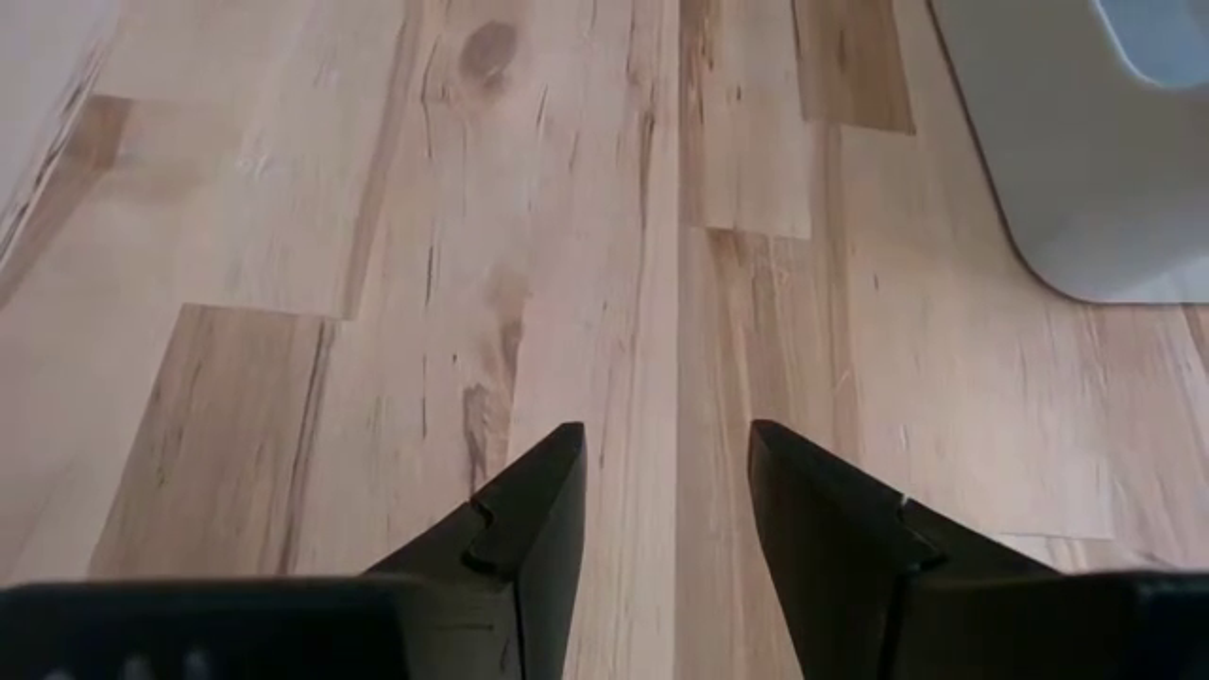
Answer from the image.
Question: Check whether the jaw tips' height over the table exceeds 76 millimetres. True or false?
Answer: false

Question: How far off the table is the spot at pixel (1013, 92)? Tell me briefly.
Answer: Its height is 24 millimetres.

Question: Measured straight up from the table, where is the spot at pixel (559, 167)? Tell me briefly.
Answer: It's 0 millimetres up.

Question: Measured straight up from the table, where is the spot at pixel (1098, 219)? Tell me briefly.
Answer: It's 30 millimetres up.

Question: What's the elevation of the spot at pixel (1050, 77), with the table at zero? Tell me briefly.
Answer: It's 38 millimetres up.

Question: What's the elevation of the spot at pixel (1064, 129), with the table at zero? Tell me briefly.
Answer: It's 35 millimetres up.

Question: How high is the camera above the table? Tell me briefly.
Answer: The camera is at 156 millimetres.

